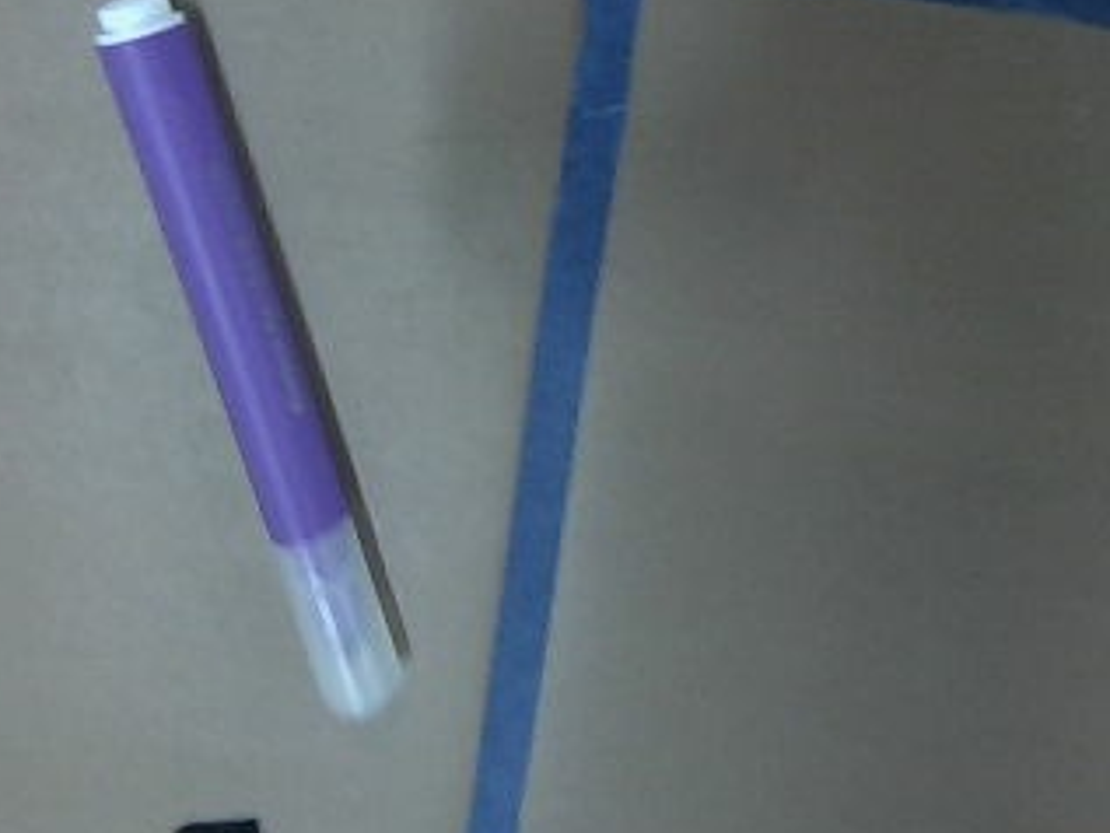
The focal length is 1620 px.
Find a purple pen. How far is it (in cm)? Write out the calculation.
Location: (152, 47)
Edge pixels: (211, 367), (303, 335)
Size in the image = sqrt((303 - 211)^2 + (367 - 335)^2) = 97 px
Real size: about 1.7 cm
Distance = focal length * real size / size in the image = 1620 * 1.7 / 97 = 28.4 cm
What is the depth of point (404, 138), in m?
0.281
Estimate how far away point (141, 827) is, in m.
0.320
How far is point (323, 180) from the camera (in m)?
0.283
